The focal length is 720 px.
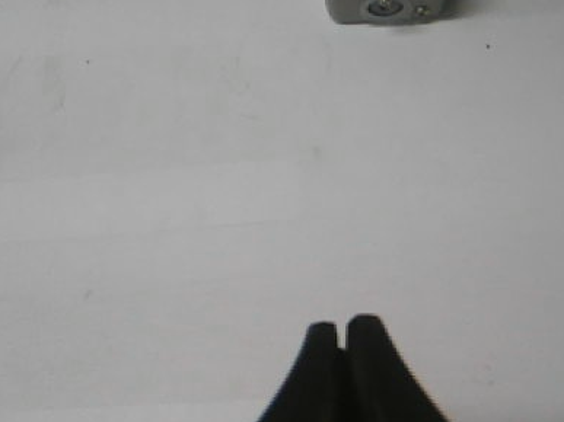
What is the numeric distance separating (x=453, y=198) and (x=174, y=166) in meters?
0.129

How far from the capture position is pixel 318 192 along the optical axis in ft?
1.053

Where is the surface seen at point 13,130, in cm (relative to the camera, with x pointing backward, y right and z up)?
(-35.4, -12.7, 3.9)

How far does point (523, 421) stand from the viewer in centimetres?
27.6

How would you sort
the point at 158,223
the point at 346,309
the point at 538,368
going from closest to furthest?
the point at 538,368
the point at 346,309
the point at 158,223

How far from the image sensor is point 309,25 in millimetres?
351

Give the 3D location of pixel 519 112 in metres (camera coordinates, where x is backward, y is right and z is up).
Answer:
(-0.318, 0.108, 0.045)

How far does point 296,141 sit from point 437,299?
9.6 centimetres

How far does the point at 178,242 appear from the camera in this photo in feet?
1.061

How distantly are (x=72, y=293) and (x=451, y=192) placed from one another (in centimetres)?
17.1

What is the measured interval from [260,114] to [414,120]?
0.239 ft

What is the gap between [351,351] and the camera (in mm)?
101

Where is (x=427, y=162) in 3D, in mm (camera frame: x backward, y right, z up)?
(-317, 65, 22)

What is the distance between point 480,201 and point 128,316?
6.25 inches

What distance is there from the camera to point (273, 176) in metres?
0.327

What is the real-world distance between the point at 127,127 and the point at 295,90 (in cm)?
8.1

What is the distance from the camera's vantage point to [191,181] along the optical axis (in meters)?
0.333

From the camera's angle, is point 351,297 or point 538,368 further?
point 351,297

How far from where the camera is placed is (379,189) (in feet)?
1.039

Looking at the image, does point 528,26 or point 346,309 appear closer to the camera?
point 346,309

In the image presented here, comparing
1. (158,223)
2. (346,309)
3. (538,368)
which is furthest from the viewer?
(158,223)

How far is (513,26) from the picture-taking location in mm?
333
